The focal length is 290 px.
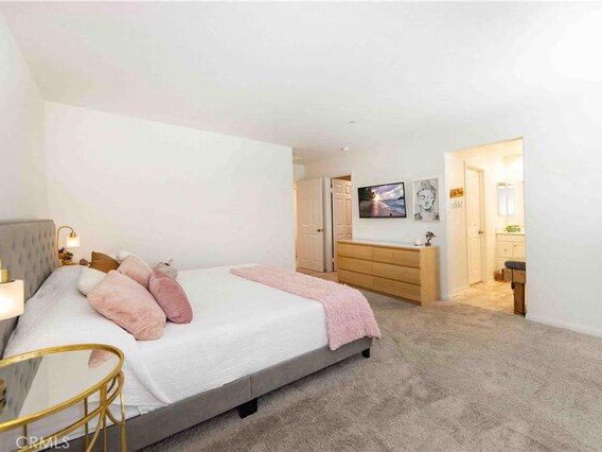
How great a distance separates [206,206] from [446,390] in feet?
11.3

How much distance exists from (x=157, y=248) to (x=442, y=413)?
3407mm

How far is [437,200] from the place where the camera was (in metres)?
4.15

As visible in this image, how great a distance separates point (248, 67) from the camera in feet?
7.64

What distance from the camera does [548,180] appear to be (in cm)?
310

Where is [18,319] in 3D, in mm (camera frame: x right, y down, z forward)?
(-1433, 476, 1538)

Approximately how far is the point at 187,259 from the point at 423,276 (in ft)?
10.3

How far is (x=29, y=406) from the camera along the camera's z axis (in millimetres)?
1116

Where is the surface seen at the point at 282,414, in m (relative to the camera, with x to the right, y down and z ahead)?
(-0.11, 1.17, 1.84)

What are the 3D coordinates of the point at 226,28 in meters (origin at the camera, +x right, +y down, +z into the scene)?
(-0.46, -1.24, 1.86)

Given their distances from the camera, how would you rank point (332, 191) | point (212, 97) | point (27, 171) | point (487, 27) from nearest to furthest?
1. point (487, 27)
2. point (27, 171)
3. point (212, 97)
4. point (332, 191)

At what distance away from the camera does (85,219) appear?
328cm

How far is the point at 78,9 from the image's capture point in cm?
171

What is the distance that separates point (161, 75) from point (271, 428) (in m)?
2.73

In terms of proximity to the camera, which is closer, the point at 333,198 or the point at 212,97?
the point at 212,97

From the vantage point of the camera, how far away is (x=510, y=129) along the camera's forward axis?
3352 mm

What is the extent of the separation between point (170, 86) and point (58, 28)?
88 cm

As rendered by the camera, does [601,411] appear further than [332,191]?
No

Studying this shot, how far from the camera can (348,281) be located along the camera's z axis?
5.05 m

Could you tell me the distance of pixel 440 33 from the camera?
190 centimetres

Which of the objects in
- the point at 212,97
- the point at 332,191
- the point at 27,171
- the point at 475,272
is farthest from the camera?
the point at 332,191

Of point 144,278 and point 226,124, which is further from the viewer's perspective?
point 226,124

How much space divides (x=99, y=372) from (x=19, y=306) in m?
0.37
